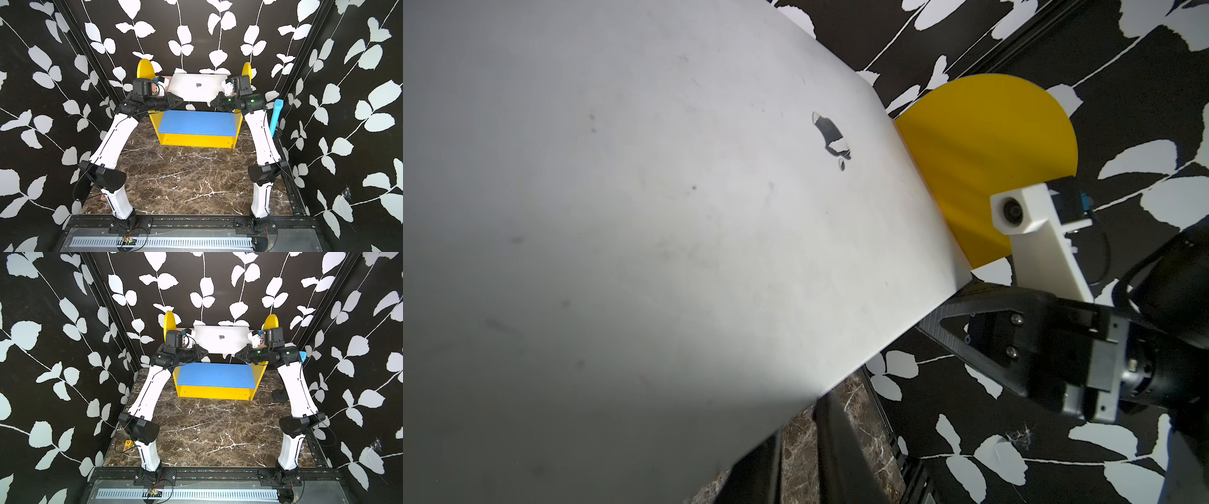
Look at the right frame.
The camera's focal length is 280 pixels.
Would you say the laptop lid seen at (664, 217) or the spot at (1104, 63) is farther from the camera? The spot at (1104, 63) is the more distant one.
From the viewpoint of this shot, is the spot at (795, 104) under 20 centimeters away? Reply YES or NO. YES
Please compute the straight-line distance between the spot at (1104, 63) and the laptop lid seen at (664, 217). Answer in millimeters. Roughly 766 millimeters.
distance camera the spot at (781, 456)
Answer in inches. Somewhere near 3.1 inches.
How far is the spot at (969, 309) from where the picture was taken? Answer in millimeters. 173 millimeters or so.
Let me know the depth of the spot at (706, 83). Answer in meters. The camera is 0.107 meters from the spot at (706, 83).
